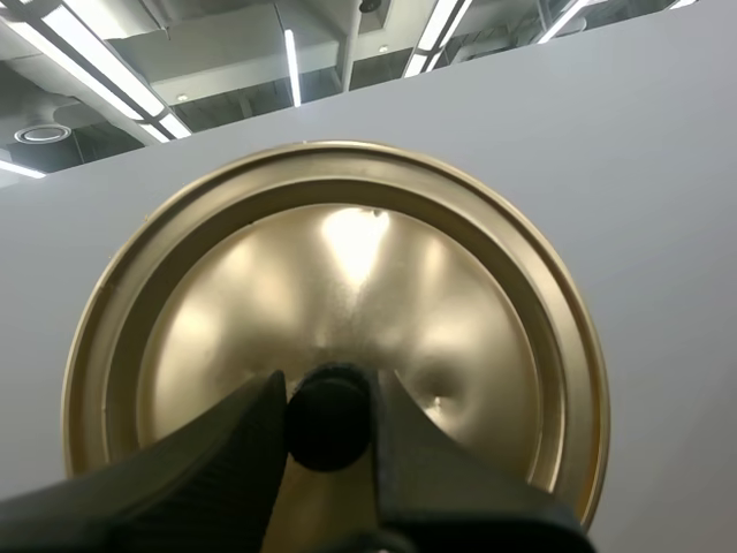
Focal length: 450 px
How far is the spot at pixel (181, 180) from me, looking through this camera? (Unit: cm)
About 38.4cm.
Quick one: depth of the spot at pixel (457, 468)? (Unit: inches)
About 2.6in.
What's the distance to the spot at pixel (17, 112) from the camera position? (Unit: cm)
About 240.6cm.
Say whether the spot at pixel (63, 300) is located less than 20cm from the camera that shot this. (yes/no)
No.
